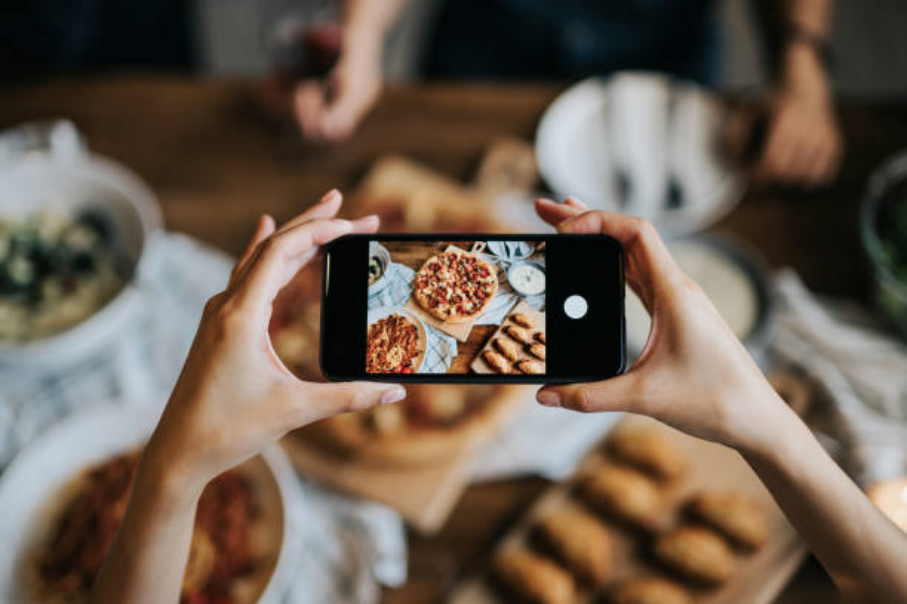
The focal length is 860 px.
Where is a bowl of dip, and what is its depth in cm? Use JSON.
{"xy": [722, 287], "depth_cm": 100.7}
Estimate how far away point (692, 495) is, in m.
0.944
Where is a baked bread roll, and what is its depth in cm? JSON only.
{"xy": [697, 554], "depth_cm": 88.1}
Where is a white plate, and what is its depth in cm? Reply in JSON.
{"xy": [596, 156], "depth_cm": 111.9}
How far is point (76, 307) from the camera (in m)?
0.967
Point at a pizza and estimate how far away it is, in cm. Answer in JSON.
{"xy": [417, 424], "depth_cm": 98.1}
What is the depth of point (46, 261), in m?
0.978
